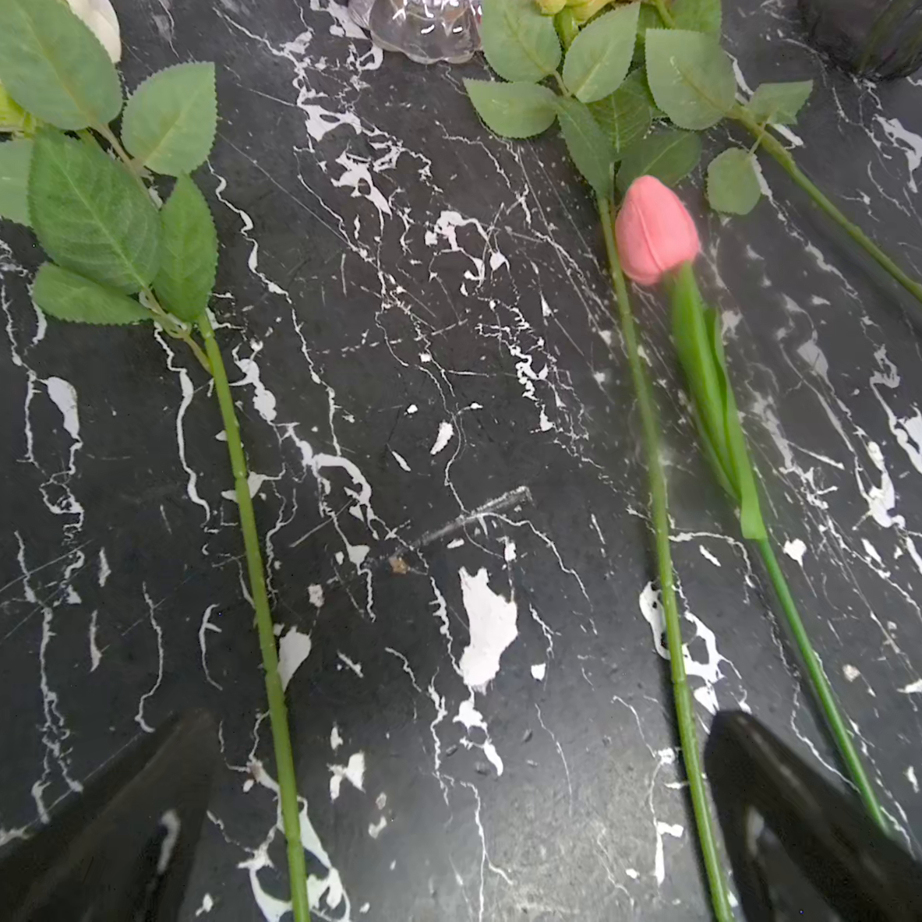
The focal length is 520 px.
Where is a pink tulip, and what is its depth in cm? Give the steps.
Location: (655, 231)
Edge pixels: (626, 192), (672, 269)
Size in the image = √((672 - 626)² + (269 - 192)²) = 90 px
Actual size ≈ 4.0 cm
Depth = focal length × actual size / size in the image = 520 × 4.0 / 90 = 23.1 cm
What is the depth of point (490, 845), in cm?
18.4
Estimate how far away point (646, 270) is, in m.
0.25
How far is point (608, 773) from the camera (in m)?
0.20
